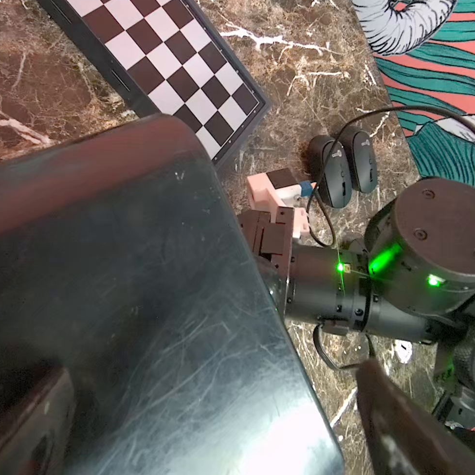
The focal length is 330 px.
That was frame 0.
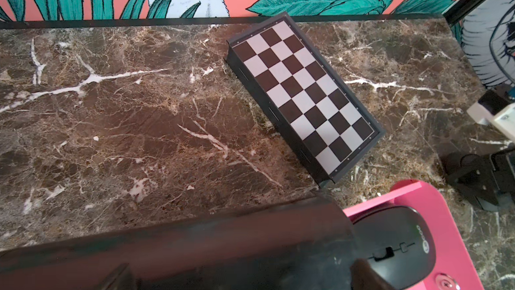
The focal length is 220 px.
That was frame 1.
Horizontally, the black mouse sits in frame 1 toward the right.
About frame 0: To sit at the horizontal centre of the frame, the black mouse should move left.
